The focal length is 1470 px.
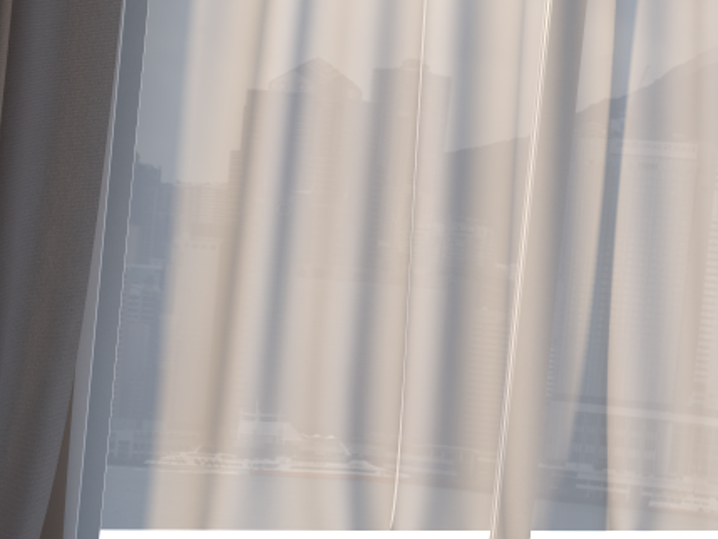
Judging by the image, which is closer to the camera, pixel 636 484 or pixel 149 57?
pixel 149 57

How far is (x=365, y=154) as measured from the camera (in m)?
2.68

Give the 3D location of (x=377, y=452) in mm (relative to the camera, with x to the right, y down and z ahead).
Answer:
(37, 326, 2718)

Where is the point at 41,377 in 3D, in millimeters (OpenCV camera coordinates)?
(-507, 170, 2562)

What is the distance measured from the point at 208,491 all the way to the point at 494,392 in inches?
21.0

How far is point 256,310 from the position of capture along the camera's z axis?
275cm

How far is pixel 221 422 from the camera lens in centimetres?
276

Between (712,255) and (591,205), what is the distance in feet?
0.98

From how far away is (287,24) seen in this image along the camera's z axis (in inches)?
105

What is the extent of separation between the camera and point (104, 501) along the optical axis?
2.73 meters

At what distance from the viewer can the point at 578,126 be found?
2.69m

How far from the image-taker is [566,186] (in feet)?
8.95

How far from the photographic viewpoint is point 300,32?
2.64m

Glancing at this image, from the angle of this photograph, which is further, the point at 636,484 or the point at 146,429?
the point at 636,484

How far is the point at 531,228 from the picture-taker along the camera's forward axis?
2.80m

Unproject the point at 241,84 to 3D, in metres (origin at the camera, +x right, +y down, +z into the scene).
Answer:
(-0.20, -0.32, 2.59)

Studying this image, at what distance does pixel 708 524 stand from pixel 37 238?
4.57 ft

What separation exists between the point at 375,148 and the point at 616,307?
579 mm

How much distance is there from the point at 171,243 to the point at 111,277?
116 millimetres

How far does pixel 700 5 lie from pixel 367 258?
2.59ft
